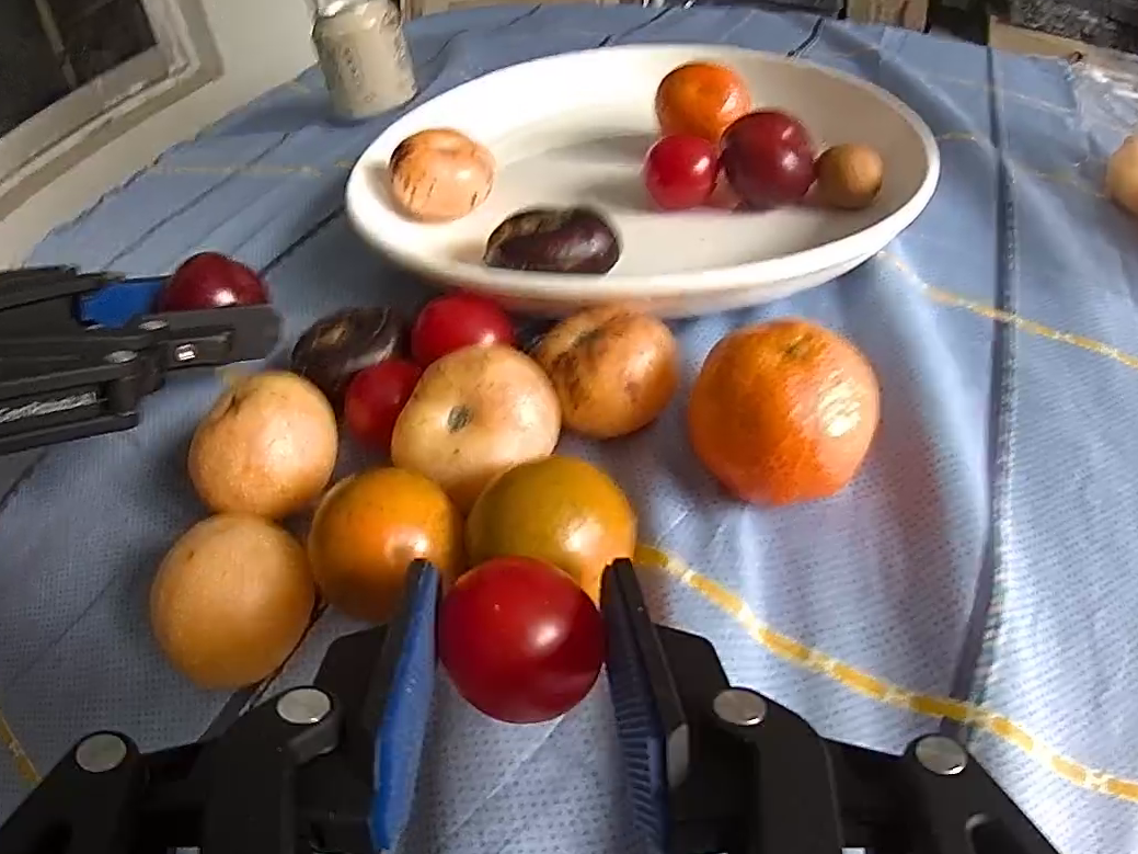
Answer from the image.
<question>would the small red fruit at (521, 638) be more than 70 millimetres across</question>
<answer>No.</answer>
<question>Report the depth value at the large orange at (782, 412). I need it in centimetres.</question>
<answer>Approximately 14.7 centimetres.</answer>
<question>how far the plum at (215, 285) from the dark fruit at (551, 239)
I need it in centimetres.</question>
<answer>Approximately 12.0 centimetres.</answer>
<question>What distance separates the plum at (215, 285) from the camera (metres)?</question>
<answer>Approximately 0.219 metres.</answer>
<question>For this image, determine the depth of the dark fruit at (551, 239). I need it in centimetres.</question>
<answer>Approximately 22.5 centimetres.</answer>
